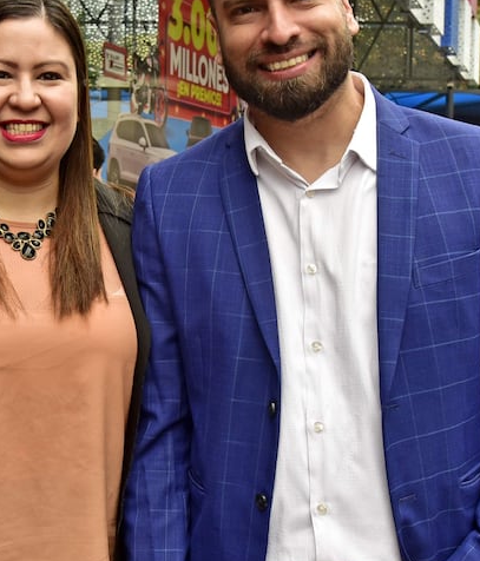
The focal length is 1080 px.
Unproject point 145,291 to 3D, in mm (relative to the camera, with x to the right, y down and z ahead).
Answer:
(-179, 21, 2033)

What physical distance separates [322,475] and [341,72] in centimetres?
70

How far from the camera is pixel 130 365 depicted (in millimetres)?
2012

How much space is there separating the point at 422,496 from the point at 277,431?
0.27m

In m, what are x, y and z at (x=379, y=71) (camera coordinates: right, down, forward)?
(2.29, -3.46, 18.10)

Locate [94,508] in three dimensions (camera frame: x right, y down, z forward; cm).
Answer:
(-27, 43, 199)

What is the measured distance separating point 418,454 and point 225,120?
30.1 feet

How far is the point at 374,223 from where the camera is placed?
74.9 inches

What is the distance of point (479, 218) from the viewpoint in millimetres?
1870

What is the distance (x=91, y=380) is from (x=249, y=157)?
1.64ft

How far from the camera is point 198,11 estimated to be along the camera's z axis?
9.80 m

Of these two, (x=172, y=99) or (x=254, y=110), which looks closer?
(x=254, y=110)

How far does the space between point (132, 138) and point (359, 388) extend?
7024mm

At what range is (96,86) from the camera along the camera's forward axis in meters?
8.39

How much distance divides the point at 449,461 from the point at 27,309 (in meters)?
0.79

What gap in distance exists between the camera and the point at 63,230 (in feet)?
6.73

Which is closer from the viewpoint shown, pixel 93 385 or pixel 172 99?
pixel 93 385

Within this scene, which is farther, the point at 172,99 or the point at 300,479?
the point at 172,99

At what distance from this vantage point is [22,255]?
6.60 feet

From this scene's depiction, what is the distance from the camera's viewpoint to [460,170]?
74.9 inches

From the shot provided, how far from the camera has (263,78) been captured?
1880 millimetres
